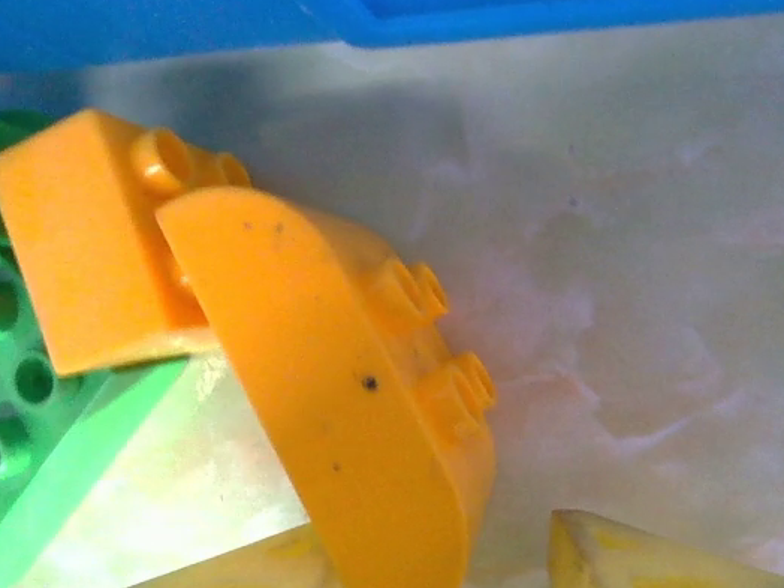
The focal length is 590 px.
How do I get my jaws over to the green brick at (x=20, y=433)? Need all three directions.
Left by 7.0cm / up by 1.6cm / forward by 0.7cm

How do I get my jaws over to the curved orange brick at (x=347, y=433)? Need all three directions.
Left by 1.3cm / up by 2.9cm / back by 1.1cm

